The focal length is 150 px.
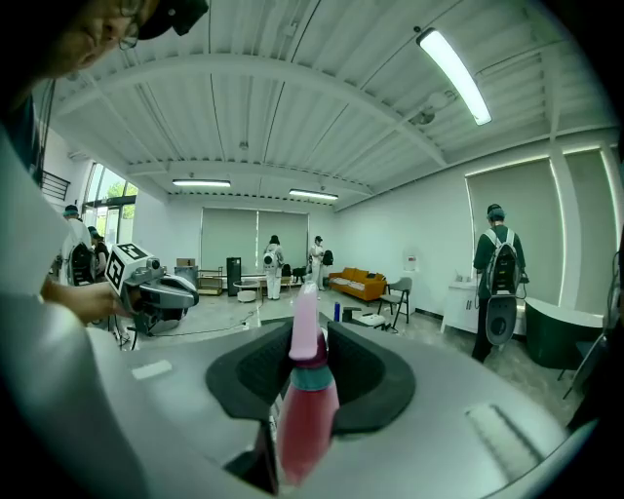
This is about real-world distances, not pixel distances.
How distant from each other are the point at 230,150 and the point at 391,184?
11.090ft

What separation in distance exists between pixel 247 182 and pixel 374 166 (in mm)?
3008

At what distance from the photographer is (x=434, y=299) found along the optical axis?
90.38 inches

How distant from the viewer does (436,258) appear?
233.0 cm

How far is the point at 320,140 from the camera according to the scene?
196.9cm

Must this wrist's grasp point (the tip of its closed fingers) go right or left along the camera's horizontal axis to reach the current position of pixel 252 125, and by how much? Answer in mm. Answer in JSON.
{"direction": "left", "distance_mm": 799}

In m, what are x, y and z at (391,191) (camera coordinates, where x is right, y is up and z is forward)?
(1.985, 1.446, 3.287)

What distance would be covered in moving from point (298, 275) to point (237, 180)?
11.321ft

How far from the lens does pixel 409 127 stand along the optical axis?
1.337m

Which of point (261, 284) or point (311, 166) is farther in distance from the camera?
point (261, 284)

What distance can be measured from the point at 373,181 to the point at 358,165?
93.2 cm

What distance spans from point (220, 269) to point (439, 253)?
5335 mm

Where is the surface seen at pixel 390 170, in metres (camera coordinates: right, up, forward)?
(1.661, 1.678, 2.685)

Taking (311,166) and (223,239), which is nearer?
(311,166)

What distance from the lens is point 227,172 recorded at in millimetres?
2415

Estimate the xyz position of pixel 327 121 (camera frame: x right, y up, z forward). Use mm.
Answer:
(200, 1681, 1573)

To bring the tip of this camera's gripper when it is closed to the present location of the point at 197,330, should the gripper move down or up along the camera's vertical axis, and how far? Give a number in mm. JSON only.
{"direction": "down", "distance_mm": 1253}

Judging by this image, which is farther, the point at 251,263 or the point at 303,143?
the point at 251,263

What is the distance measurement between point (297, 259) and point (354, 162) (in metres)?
3.637

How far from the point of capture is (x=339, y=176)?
124.06 inches

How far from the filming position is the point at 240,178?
10.303 ft

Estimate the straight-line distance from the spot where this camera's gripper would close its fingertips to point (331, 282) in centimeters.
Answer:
474.8

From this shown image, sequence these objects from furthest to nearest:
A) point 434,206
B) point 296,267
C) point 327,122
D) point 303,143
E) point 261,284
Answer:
point 296,267
point 261,284
point 434,206
point 303,143
point 327,122

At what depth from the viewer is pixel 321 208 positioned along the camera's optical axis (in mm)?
5412

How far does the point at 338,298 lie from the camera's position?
3851 mm

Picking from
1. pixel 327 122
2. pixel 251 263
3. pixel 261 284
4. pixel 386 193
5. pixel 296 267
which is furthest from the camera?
pixel 296 267

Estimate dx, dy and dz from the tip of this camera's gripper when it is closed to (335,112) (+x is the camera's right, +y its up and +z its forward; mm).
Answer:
(302, 1737, 1310)
